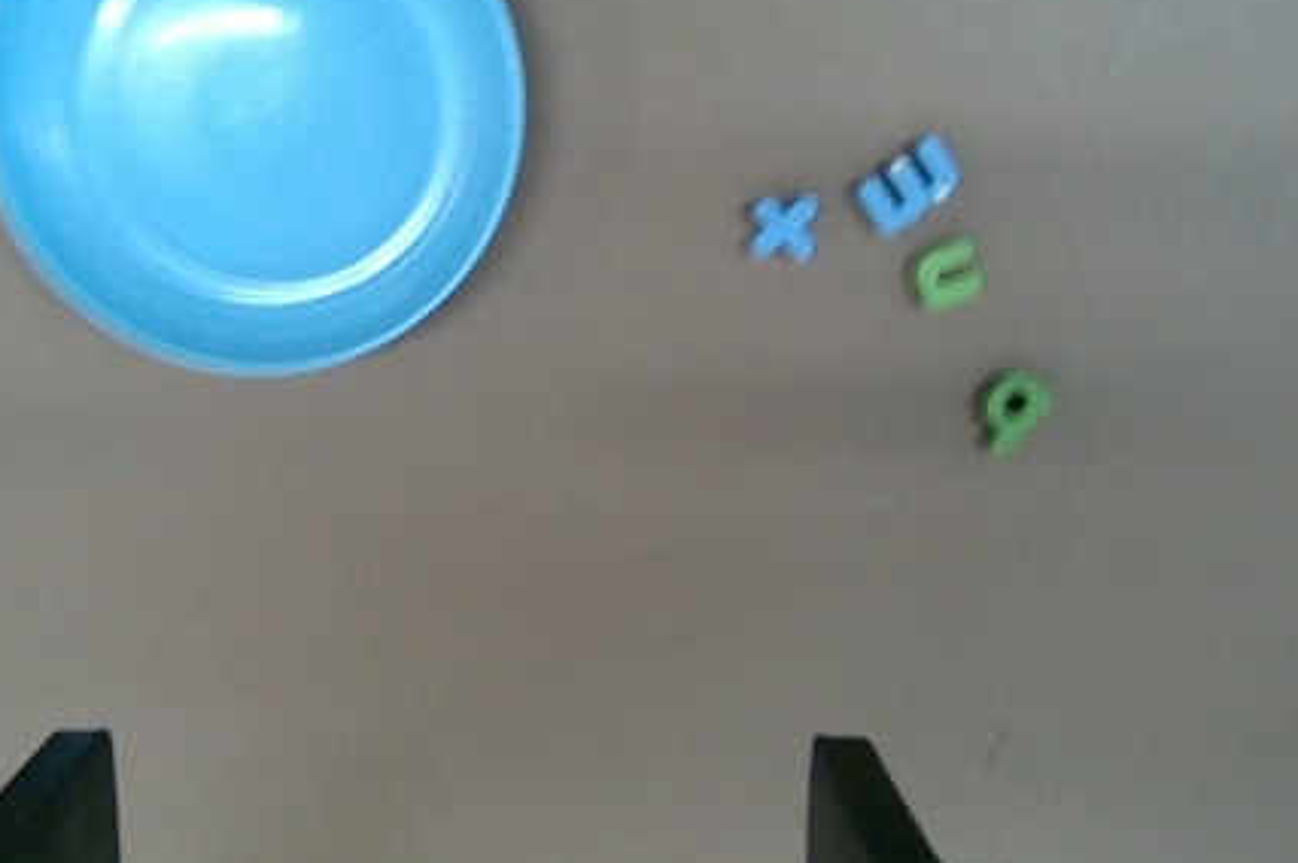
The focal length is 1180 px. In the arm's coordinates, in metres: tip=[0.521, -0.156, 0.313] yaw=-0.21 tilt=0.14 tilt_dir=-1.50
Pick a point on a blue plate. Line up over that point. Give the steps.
Blue plate: pixel (253, 83)
Going straight down, the gripper lands at: (478, 334)
Offset right in the image: about -0.082 m
Offset up in the image: about 0.101 m
Image right, in the arm's axes = (cos(yaw), sin(yaw)) = (cos(-0.21), sin(-0.21)) = (0.978, -0.208)
Image up, in the arm's axes = (-sin(yaw), cos(yaw)) = (0.208, 0.978)
Move = offset right * image right + offset up * image up = -0.082 * (0.978, -0.208) + 0.101 * (0.208, 0.978) = (-0.059, 0.116) m
Target = tip + move = (0.521, -0.156) + (-0.059, 0.116) = (0.462, -0.040) m
Distance to move = sqrt((-0.059)^2 + 0.116^2) = 0.130 m
Lined up before moving (within 0.02 m)? 0.130 >= 0.02, so no
